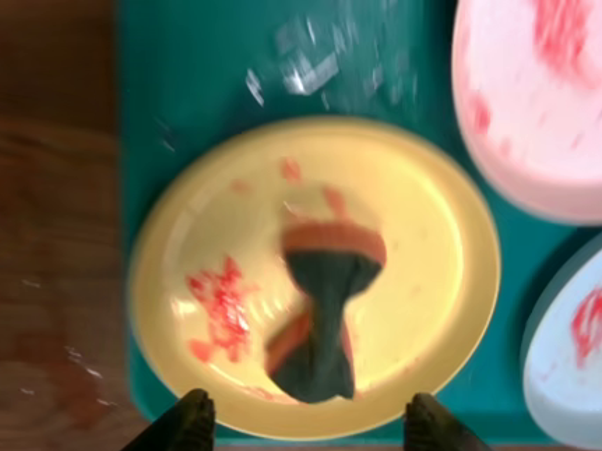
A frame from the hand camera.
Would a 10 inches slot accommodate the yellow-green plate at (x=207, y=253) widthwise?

yes

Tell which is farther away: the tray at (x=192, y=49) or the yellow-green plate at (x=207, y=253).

Between the tray at (x=192, y=49) and the yellow-green plate at (x=207, y=253), the one lying at greater depth is the yellow-green plate.

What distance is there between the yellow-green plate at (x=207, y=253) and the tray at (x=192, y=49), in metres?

Measured in 3D, the distance from the yellow-green plate at (x=207, y=253) to the tray at (x=192, y=49) is 0.096 metres.

